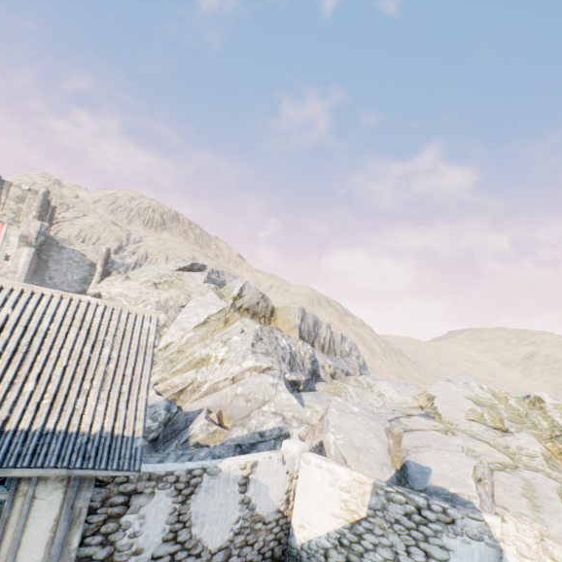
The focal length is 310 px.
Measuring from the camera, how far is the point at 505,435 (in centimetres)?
1321

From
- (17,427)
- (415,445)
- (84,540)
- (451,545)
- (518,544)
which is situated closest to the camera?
(17,427)

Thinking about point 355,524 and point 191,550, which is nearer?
point 191,550

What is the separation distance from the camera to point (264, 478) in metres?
8.67

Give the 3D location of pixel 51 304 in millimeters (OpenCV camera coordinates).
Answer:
(-5322, 571, 6990)

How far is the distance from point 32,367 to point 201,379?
45.6ft

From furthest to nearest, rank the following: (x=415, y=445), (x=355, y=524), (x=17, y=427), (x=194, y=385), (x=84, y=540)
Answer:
(x=194, y=385), (x=415, y=445), (x=355, y=524), (x=84, y=540), (x=17, y=427)

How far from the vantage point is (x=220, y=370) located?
18774 millimetres

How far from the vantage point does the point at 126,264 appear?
39.9m

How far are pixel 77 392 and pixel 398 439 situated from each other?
11.6 meters

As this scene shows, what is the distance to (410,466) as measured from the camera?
10.3 meters

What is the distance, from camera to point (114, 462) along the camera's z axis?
539cm

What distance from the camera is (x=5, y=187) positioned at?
1408 inches

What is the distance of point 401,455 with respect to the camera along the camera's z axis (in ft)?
36.8

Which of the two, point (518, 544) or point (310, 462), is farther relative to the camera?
point (310, 462)

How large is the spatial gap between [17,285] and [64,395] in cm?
298

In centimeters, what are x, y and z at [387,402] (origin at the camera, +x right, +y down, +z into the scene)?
(639, 736, 1875)

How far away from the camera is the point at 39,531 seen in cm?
505

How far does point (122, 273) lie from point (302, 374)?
1101 inches

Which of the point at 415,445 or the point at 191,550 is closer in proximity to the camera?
the point at 191,550

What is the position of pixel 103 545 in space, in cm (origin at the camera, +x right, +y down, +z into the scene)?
(-348, 520, 580)

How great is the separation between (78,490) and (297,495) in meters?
6.39

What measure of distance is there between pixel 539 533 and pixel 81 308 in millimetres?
11651
